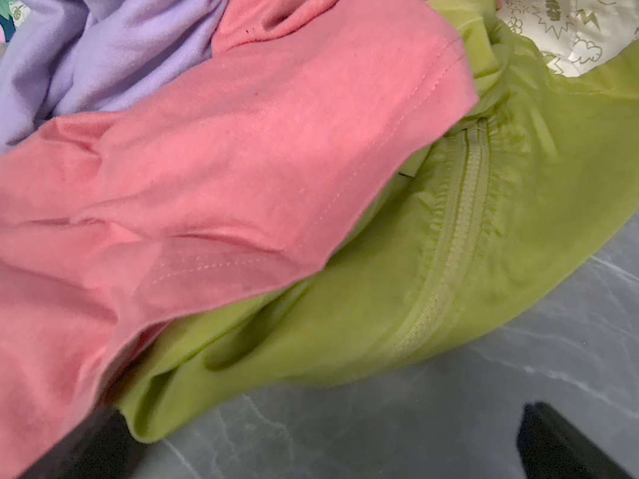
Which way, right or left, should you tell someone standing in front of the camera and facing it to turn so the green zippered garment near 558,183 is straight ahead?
left
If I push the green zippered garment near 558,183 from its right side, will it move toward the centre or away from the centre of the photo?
toward the centre
